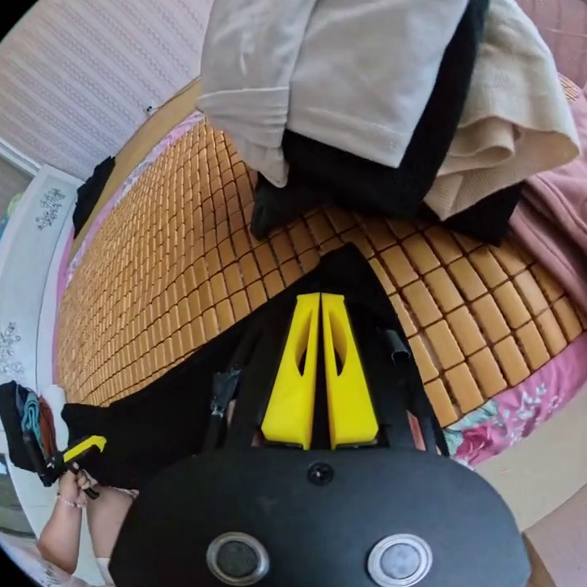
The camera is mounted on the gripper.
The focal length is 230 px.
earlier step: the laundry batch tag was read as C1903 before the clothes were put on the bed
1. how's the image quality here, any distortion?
it's bright and fairly clear, but the wide-angle lens bends things and darkens the corners.
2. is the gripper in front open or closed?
it looks closed or very nearly so, with just a thin gap between the fingers.
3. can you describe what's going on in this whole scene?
a gripper with yellow fingers is over a black piece of cloth on a bed covered with a tan tiled mat. a pile of white, black and cream clothes sits further back, with some pink fabric on the right. on the left, someone's hand is holding another black and yellow tool near the other end of the black cloth.
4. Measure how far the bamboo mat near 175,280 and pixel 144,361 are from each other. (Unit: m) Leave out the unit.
0.179
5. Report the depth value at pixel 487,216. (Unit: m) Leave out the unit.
0.165
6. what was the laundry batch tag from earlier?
the batch tag was C1903.
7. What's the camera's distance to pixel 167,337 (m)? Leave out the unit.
0.382
